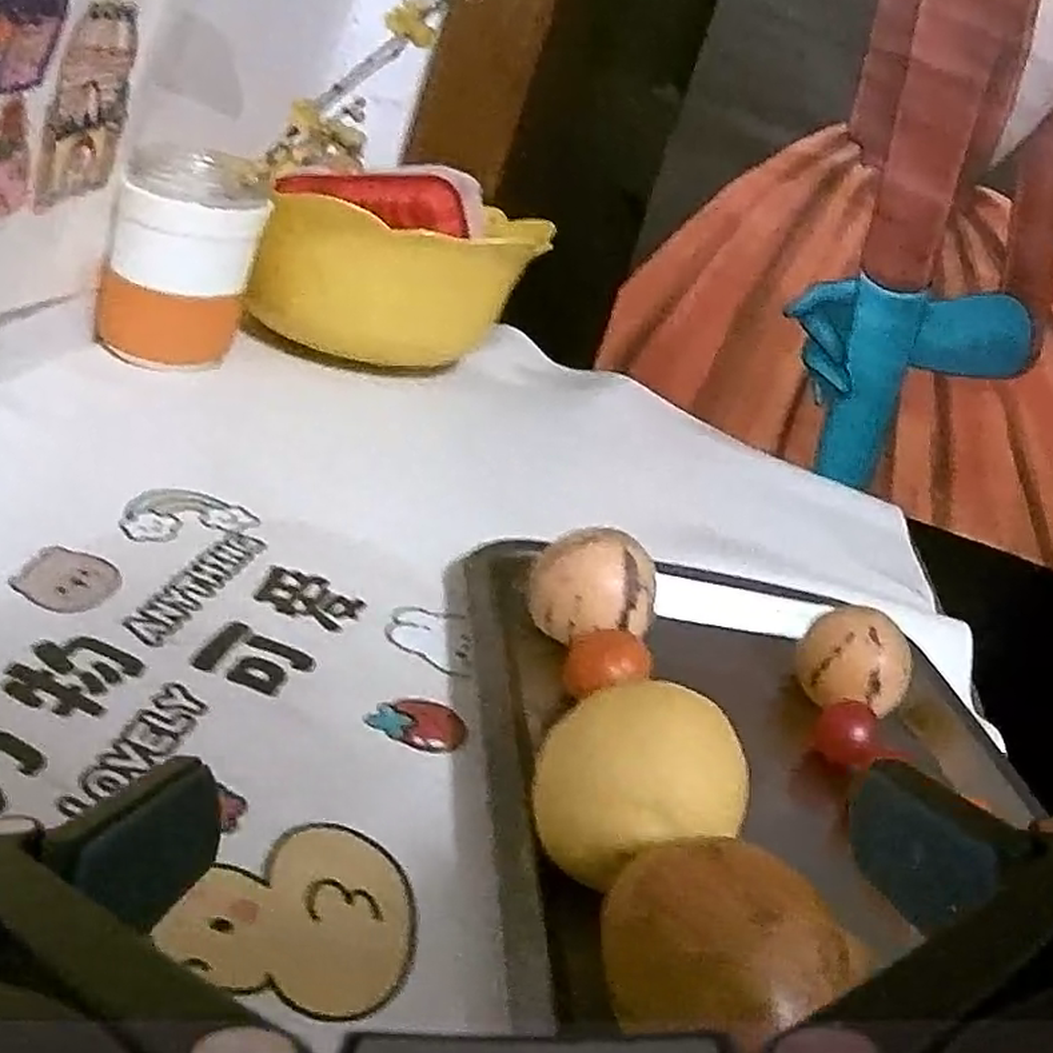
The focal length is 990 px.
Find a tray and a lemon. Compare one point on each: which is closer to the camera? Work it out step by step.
Tray: at (722, 634), depth ≈ 40.8 cm
Lemon: at (641, 766), depth ≈ 23.5 cm
Depths: 23.5 < 40.8
Answer: lemon
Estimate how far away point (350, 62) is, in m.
0.683
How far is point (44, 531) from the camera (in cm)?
32.1
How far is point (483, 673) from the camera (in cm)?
31.8
